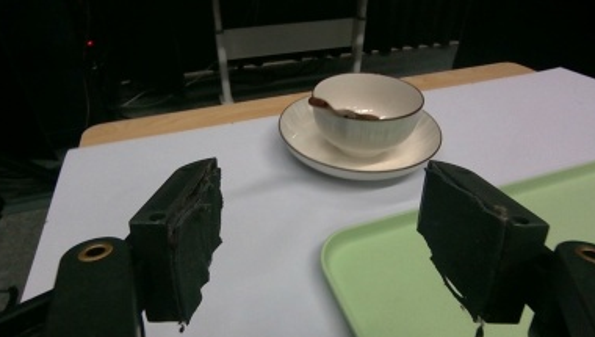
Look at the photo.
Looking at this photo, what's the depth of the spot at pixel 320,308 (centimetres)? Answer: 24.1
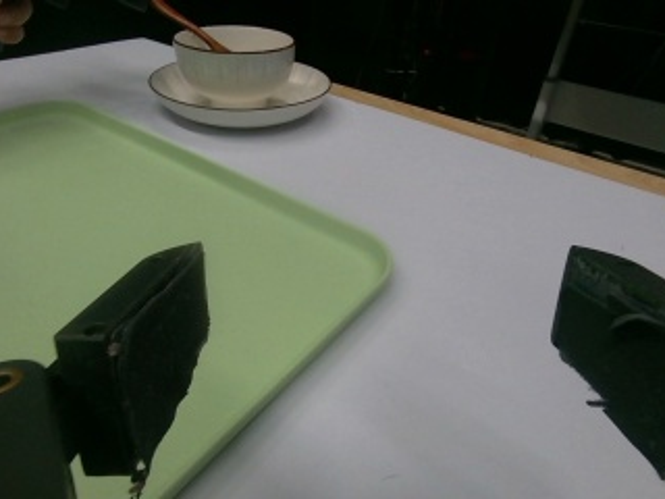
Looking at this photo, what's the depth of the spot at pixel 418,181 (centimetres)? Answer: 37.0
